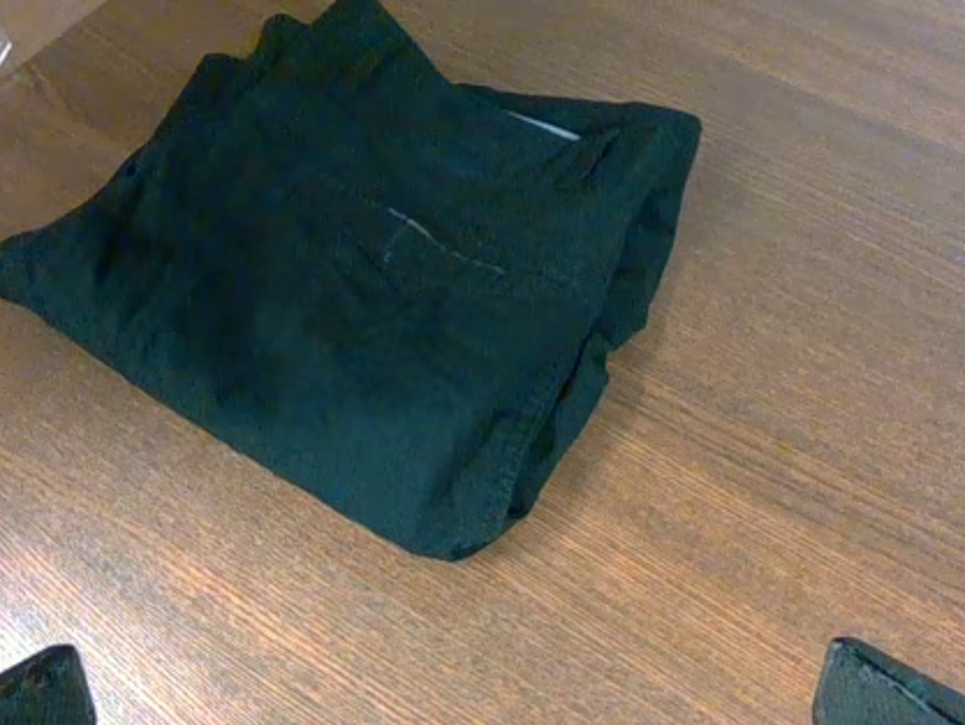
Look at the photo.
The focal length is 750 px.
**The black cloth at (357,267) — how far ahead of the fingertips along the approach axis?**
30.1 centimetres

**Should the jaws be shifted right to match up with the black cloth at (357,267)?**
nope

